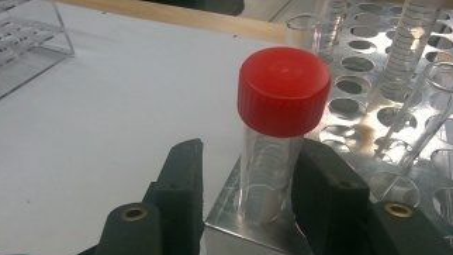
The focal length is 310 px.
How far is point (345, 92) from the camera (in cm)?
16.2
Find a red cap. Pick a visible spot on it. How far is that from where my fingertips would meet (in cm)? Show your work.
Where the fingertips would meet: pixel (250, 185), depth ≈ 11.2 cm
Red cap: pixel (283, 72), depth ≈ 6.7 cm
Forward = object depth - fingertip depth = 6.7 - 11.2 = -4.5 cm
Right of the fingertips ≈ 0.4 cm
Down from the fingertips ≈ -2.7 cm
Distance = √(forward² + right² + down²) = √((-4.5)² + 0.4² + (-2.7)²) = 5.3 cm
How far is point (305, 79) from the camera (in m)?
0.066
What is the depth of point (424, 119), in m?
0.145
